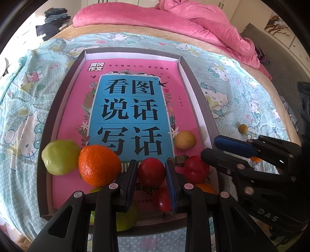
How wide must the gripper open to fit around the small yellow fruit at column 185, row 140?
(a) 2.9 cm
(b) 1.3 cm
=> (a) 2.9 cm
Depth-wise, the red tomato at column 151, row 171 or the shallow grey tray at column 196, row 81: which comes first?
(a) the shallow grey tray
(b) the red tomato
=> (b) the red tomato
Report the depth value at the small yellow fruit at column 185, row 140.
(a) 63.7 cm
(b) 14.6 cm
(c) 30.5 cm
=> (b) 14.6 cm
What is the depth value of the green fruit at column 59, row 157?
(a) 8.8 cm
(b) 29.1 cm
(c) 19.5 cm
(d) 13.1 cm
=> (a) 8.8 cm
